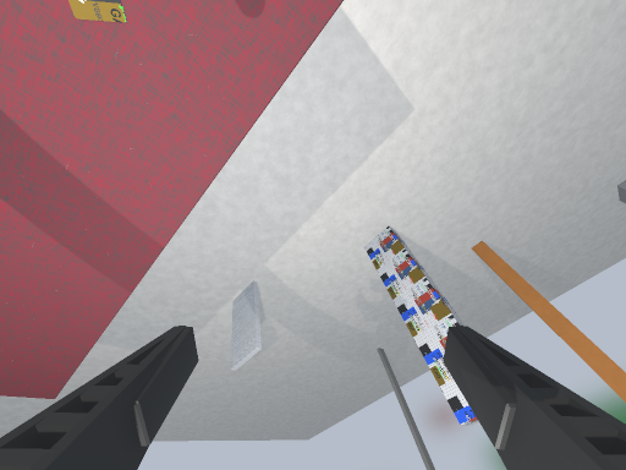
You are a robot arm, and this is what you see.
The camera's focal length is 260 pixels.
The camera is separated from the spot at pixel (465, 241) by 220.6 centimetres.
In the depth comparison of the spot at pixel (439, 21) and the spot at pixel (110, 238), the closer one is the spot at pixel (110, 238).
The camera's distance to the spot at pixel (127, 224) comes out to 48.2 centimetres.
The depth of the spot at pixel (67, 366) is 70.1 centimetres.
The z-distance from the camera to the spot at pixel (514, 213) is 211.0 centimetres.
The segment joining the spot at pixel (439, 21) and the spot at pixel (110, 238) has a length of 150.7 centimetres.
